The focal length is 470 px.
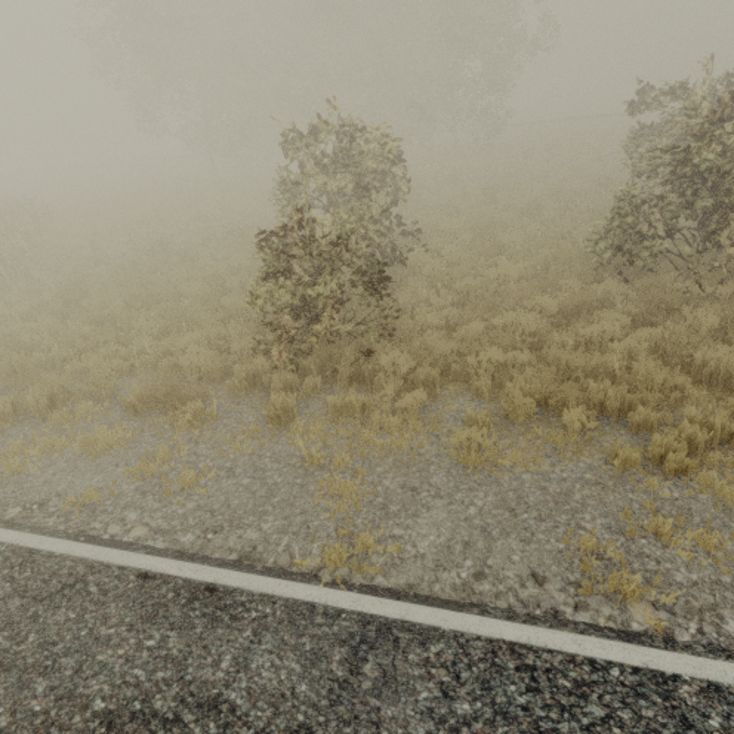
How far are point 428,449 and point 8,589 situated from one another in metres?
4.51

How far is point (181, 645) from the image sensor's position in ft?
11.6

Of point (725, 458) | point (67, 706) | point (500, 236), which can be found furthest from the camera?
point (500, 236)

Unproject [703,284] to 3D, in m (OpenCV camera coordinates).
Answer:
(5.97, -1.45, 8.98)

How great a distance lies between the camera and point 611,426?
19.5 ft

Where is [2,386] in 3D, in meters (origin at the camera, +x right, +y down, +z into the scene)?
(-6.63, 0.37, 8.11)

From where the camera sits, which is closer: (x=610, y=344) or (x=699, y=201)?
(x=610, y=344)

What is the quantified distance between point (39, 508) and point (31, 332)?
21.2ft

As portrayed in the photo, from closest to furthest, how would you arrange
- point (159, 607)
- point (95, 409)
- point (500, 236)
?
point (159, 607) < point (95, 409) < point (500, 236)

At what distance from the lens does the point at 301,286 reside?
7.25 metres

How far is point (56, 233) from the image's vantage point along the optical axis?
19738mm

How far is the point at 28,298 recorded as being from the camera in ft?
36.8

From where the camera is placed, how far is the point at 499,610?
3839 millimetres

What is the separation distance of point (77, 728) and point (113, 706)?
23cm

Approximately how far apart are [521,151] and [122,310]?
953 inches

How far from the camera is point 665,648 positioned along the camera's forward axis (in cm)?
346

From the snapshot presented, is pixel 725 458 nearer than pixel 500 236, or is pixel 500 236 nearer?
pixel 725 458

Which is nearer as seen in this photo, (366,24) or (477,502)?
(477,502)

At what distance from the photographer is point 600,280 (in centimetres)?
999

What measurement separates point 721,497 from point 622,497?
35.1 inches
